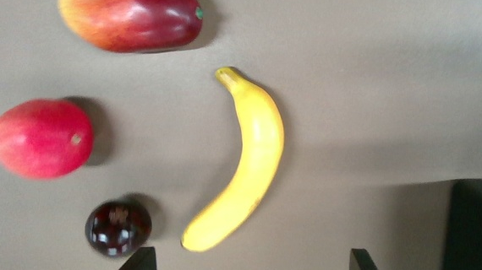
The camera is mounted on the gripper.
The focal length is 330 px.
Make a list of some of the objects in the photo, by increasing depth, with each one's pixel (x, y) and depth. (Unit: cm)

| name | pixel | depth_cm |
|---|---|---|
| red object | [41, 138] | 28.1 |
| yellow banana | [260, 119] | 28.9 |
| dark purple fruit | [117, 228] | 31.6 |

